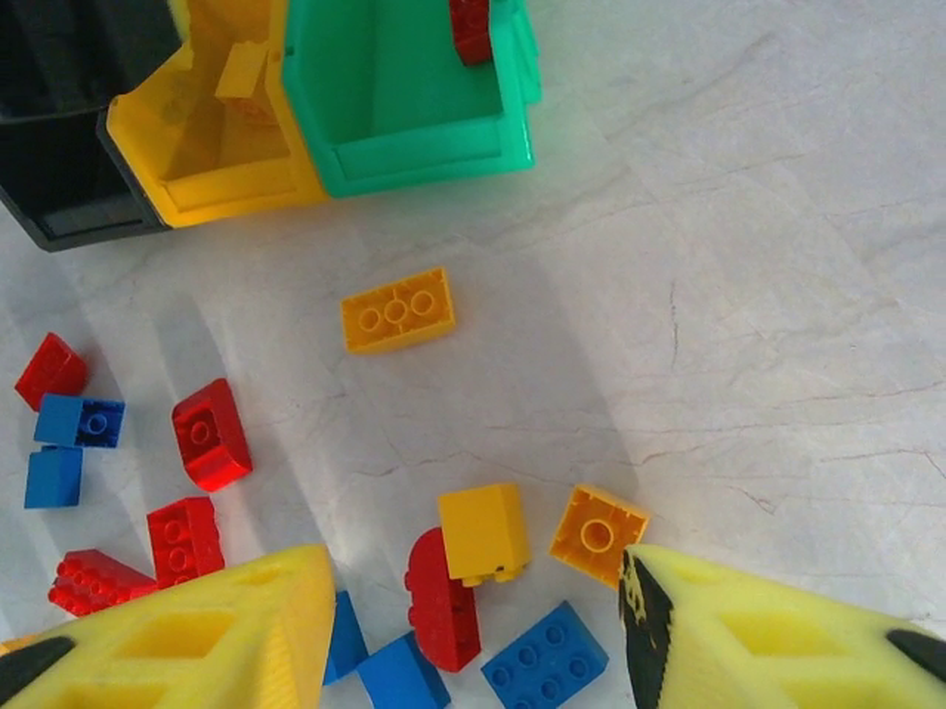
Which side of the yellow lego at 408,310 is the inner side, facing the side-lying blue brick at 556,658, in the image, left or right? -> Right.
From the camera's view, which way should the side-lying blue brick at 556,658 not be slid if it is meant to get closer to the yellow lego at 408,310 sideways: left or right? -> Right.
